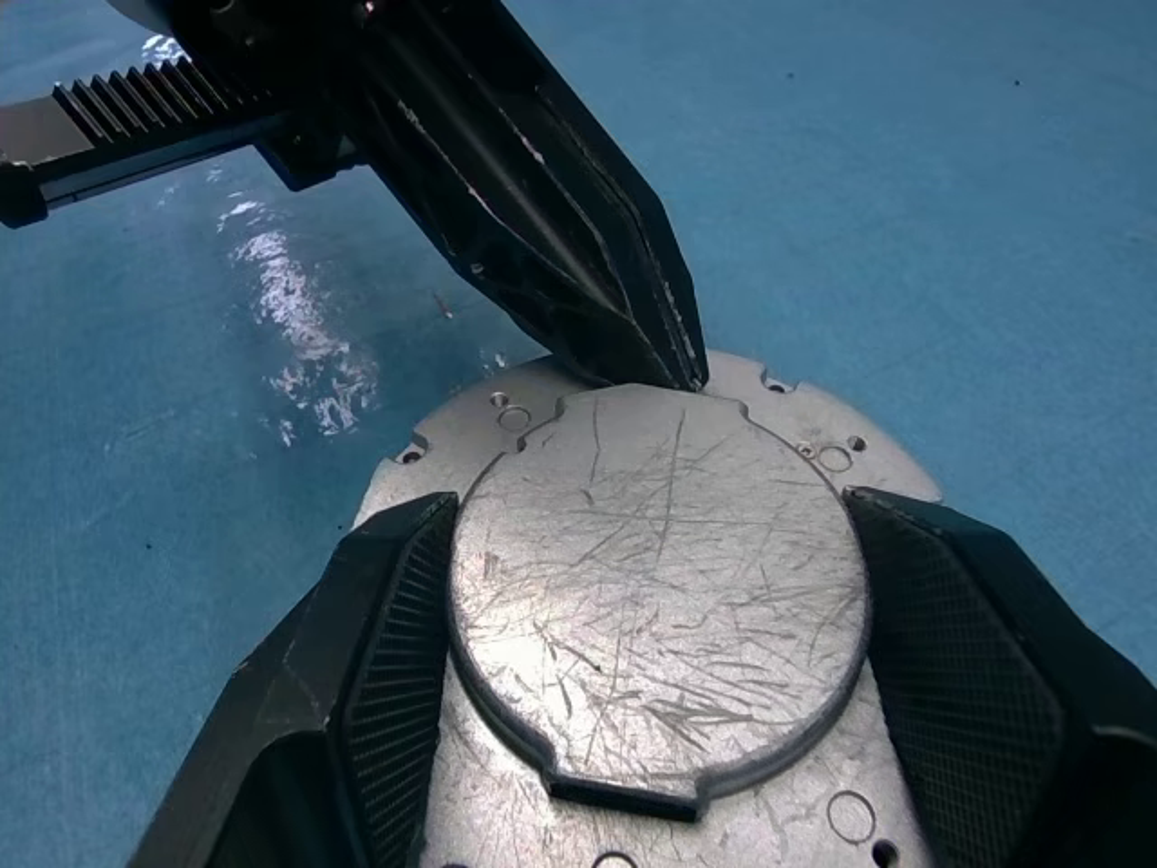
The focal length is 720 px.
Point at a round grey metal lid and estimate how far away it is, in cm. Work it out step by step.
Pixel: (660, 583)
Endpoints: (511, 454), (805, 748)
Apparent span = √((805 − 511)² + (748 − 454)²) = 416 px
Actual span ≈ 5.3 cm
Depth = focal length × actual span ÷ apparent span = 720 × 5.3 ÷ 416 = 9.2 cm
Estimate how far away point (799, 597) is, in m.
0.088
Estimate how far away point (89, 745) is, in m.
0.132
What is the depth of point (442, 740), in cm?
8.3
